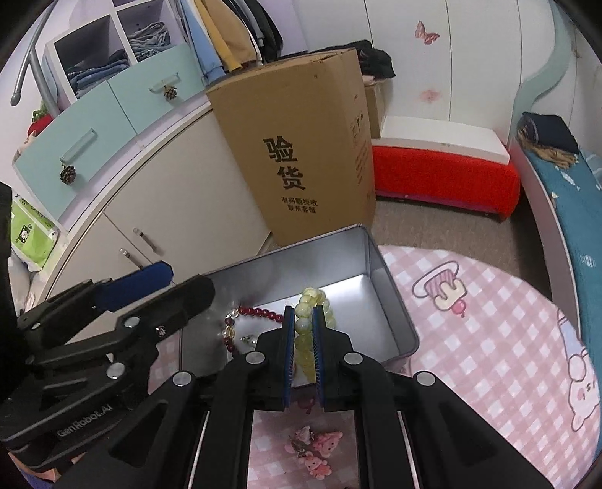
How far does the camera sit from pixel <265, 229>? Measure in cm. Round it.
about 117 centimetres
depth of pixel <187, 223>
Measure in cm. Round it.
about 74 centimetres
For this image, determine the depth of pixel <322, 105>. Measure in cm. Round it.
about 56 centimetres
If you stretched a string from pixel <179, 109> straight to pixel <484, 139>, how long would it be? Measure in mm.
about 1359 millimetres
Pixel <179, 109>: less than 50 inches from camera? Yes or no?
yes
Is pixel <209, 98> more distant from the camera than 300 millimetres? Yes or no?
yes
